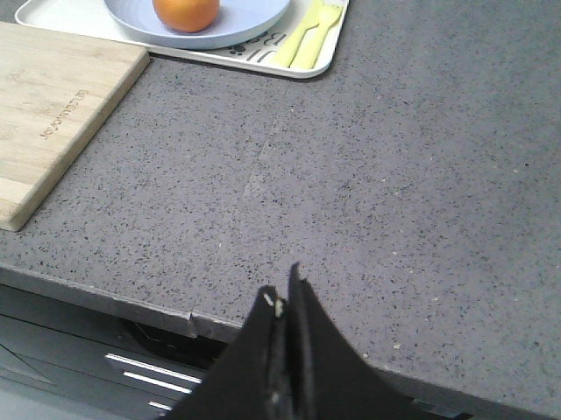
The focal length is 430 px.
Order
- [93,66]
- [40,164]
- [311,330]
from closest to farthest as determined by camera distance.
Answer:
[311,330]
[40,164]
[93,66]

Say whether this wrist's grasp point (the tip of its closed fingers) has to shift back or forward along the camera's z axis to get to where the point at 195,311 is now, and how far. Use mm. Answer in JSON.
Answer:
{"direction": "forward", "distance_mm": 188}

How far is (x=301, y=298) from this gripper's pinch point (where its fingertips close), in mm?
17

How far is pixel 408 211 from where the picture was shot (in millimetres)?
361

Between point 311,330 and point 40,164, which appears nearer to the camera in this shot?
point 311,330

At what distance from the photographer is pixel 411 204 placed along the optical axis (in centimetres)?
36.6

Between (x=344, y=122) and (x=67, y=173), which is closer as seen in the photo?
(x=67, y=173)

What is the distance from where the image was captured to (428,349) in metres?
0.290

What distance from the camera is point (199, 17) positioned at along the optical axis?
1.558 feet

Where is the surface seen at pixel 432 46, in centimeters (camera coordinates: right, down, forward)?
(18.1, -17.9, 50.9)

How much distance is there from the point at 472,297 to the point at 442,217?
0.072 metres

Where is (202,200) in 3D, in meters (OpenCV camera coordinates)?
(-0.063, 0.001, 0.364)

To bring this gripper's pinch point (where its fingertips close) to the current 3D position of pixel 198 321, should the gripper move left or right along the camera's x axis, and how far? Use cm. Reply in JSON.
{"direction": "left", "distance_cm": 5.9}

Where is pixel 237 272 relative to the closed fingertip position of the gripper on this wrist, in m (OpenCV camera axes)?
(-0.033, 0.023, 0.207)

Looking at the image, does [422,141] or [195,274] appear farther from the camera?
[422,141]

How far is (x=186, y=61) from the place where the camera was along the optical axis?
18.93 inches

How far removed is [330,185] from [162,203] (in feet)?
0.471

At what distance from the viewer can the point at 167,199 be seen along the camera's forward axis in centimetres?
36.4

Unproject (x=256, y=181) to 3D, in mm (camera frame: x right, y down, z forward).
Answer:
(-19, -16, 378)

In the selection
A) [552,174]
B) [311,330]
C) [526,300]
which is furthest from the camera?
[552,174]

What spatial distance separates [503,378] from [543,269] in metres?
0.097

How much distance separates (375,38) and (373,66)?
0.057 m

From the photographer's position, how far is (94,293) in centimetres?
31.4

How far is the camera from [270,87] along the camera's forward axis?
45.6 centimetres

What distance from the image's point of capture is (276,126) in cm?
42.1

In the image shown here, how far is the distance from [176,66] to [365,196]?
0.258m

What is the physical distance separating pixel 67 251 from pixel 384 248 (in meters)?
0.244
